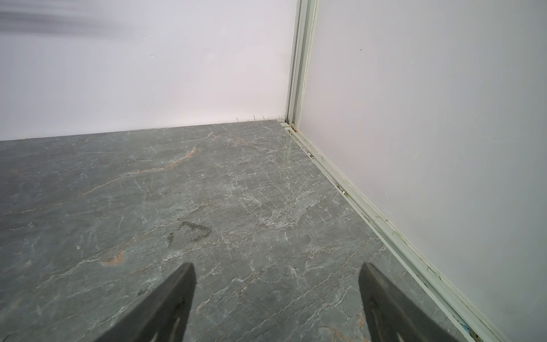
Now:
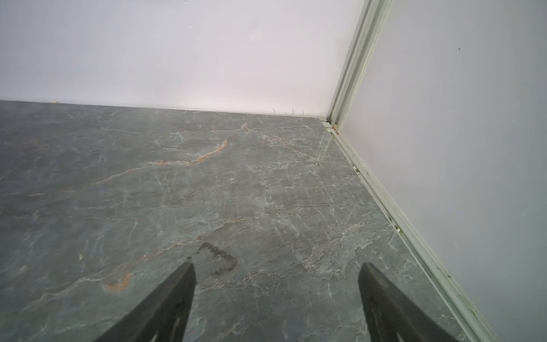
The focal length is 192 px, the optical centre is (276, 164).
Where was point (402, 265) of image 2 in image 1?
[342, 212]
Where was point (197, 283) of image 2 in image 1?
[181, 249]
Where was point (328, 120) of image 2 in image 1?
[286, 120]
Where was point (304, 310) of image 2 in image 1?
[267, 252]
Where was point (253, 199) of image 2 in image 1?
[222, 186]
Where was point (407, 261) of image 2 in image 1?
[346, 209]
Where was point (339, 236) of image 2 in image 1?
[294, 201]
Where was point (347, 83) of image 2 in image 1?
[295, 87]
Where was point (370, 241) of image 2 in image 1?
[318, 200]
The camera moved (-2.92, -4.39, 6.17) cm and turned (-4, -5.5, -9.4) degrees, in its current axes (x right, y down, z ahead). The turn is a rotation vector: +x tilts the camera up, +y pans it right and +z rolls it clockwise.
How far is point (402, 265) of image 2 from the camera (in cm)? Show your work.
In image 1: (342, 212)
Lens distortion: small, but non-square pixels can throw off triangulation
Depth ≈ 22.1 cm
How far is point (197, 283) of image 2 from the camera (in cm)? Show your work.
In image 1: (181, 249)
Lens distortion: small, but non-square pixels can throw off triangulation
Depth ≈ 17.5 cm
